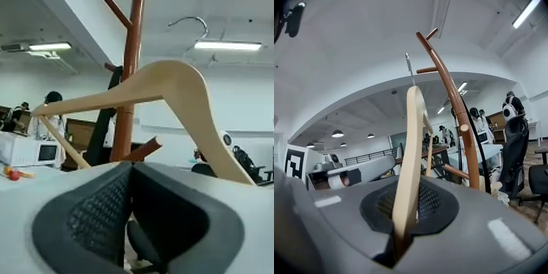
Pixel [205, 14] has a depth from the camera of 2.44 m.
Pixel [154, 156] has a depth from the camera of 4.01 m.
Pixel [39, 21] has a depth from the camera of 2.88 m.
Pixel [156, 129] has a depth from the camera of 4.03 m.
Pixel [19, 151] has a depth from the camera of 1.36 m.
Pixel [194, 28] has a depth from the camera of 2.83 m.
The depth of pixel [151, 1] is 2.30 m.
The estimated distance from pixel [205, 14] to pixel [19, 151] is 3.39 m.
